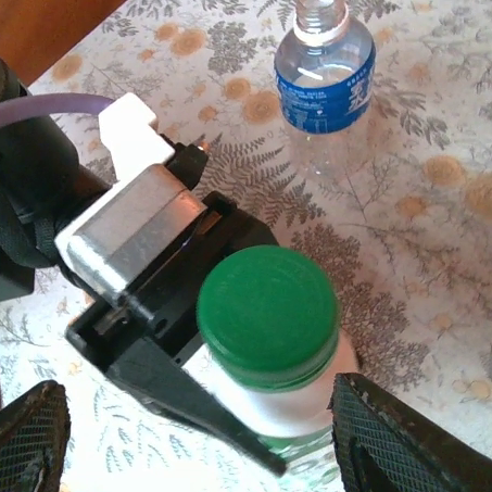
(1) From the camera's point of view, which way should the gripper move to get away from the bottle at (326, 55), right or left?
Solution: left
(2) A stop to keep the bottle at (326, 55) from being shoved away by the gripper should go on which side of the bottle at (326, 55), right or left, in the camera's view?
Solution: right
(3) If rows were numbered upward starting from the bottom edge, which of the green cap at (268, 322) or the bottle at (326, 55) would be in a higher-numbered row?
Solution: the bottle
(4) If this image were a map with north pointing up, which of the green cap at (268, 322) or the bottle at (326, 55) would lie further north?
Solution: the bottle
